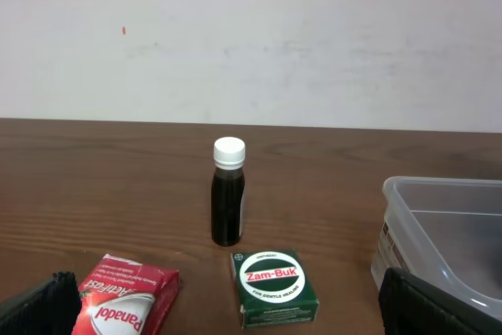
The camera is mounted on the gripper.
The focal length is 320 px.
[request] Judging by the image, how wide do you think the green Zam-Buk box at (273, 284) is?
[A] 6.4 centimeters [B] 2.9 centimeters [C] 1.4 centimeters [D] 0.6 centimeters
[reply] A
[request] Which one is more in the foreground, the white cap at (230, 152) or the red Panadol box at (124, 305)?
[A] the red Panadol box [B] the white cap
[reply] A
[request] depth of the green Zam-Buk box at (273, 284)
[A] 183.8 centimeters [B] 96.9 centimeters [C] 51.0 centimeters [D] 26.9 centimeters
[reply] D
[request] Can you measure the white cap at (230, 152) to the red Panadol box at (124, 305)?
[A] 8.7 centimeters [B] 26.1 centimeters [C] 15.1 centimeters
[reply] C
